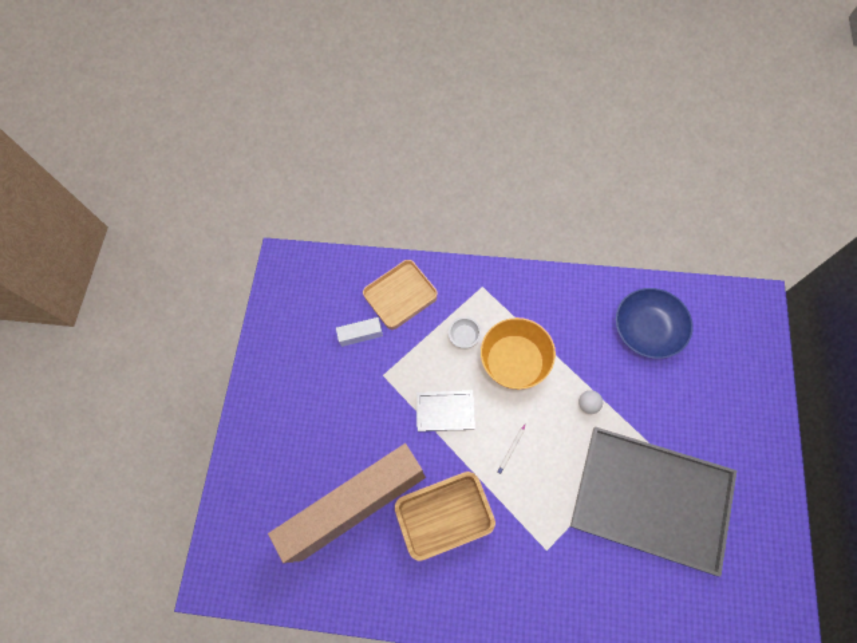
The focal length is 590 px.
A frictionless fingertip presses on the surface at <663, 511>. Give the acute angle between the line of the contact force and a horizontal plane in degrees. 90°
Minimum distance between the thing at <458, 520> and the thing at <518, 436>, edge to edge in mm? 35 mm
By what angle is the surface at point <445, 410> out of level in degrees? 0°
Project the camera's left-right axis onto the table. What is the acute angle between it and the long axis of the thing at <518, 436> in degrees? 59°
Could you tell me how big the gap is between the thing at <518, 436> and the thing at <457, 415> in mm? 65 mm
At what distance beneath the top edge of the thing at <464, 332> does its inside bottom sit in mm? 17 mm
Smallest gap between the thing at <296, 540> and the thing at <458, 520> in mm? 9 mm
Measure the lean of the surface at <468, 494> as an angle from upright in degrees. 89°
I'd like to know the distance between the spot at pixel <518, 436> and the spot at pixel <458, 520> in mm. 169 mm
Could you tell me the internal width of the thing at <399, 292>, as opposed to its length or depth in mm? 92 mm
